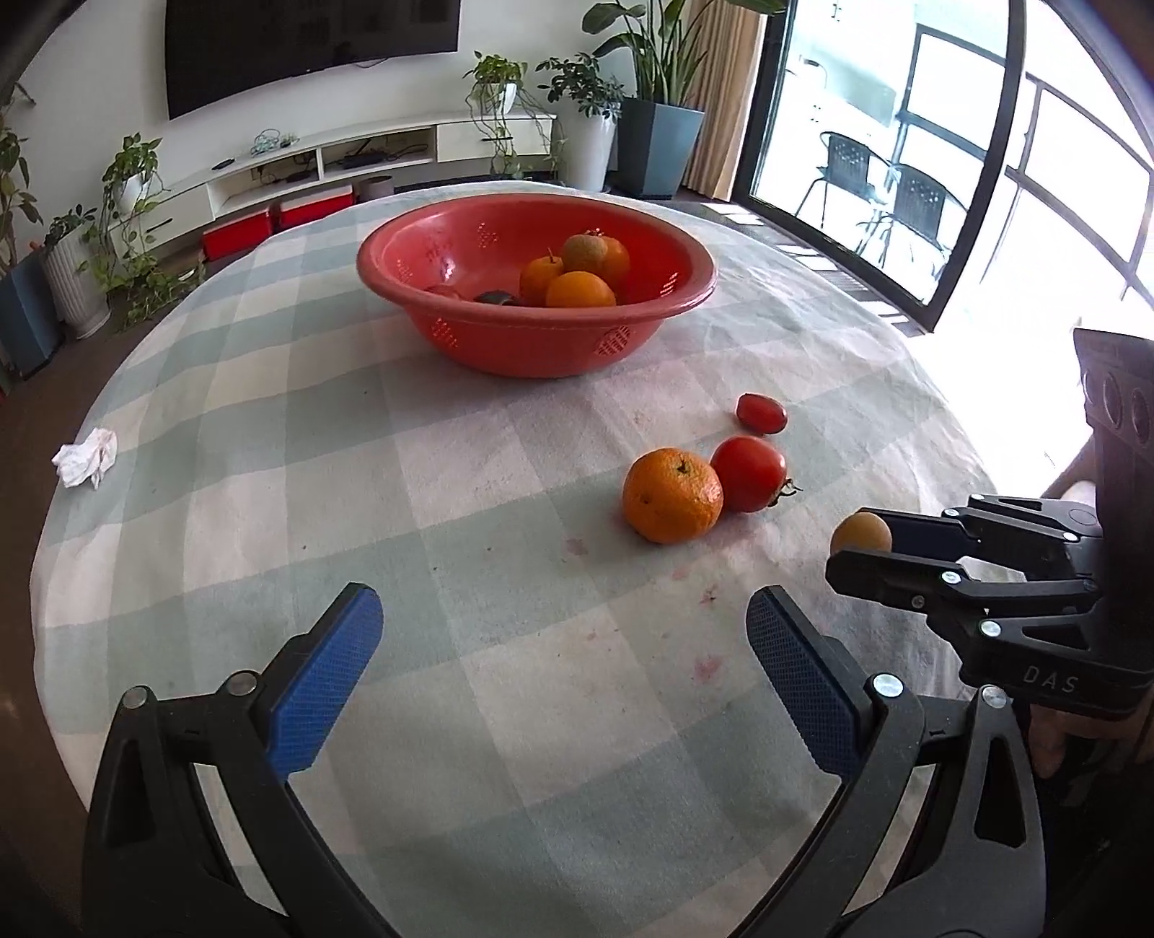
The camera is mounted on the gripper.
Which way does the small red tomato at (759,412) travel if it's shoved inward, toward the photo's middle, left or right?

left

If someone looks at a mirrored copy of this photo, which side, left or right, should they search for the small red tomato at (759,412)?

left

